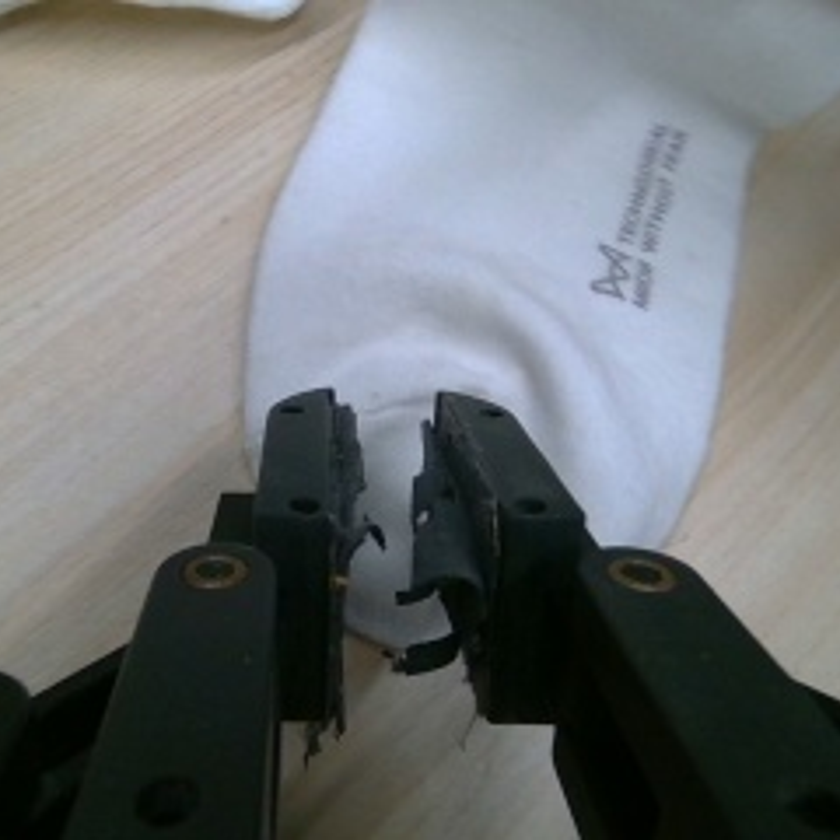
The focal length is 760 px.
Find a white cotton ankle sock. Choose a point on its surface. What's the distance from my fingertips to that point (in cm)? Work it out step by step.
Where the fingertips would meet: at (391, 463), depth ≈ 11.2 cm
White cotton ankle sock: at (498, 250), depth ≈ 11.9 cm
Ahead = object depth − fingertip depth = 11.9 − 11.2 = 0.7 cm
Right of the fingertips ≈ 1.8 cm
Down from the fingertips ≈ -3.3 cm
Distance = √(ahead² + right² + down²) = √(0.7² + 1.8² + (-3.3)²) = 3.8 cm
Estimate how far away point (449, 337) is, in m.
0.110
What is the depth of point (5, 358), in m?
0.116
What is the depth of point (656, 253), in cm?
13.5
